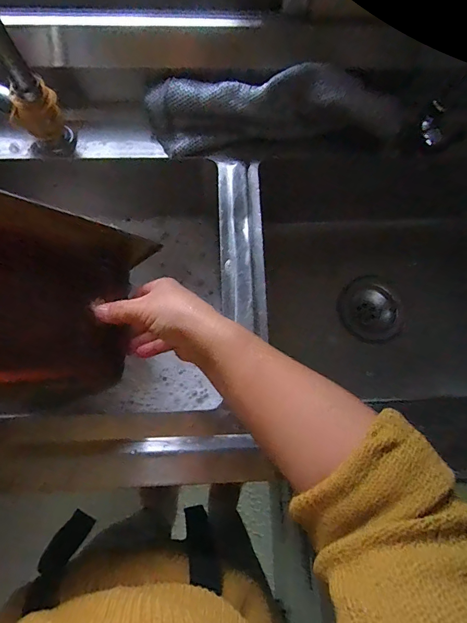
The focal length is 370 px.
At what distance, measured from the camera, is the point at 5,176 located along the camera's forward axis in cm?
49.5

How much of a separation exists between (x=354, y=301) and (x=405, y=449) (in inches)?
16.40

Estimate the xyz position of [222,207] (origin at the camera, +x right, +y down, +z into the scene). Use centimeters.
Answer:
(-1.4, -12.5, 45.2)

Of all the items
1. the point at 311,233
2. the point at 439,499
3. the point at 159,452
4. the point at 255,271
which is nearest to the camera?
the point at 439,499

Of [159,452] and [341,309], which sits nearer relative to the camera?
[159,452]

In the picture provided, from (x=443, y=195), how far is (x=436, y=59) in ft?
0.622

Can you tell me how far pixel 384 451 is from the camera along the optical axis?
0.765 feet

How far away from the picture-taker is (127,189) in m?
0.581

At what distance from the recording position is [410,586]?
18.9 centimetres

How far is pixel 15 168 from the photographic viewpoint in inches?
19.56

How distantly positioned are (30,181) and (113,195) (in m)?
0.113

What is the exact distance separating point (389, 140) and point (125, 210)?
0.395 meters

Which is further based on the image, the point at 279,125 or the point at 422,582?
the point at 279,125

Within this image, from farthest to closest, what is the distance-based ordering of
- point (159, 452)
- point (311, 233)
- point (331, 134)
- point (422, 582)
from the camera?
1. point (311, 233)
2. point (331, 134)
3. point (159, 452)
4. point (422, 582)

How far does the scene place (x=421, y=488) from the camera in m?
0.223

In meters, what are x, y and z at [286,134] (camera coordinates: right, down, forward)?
(0.067, -0.225, 0.474)

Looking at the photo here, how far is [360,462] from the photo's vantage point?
9.10 inches

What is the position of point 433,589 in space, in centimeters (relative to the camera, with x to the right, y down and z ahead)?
(10.0, 13.9, 18.6)

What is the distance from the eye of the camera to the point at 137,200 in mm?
591

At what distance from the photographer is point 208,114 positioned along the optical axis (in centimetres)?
44.9

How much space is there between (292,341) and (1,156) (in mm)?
479

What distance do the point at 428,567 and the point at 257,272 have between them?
30.7cm
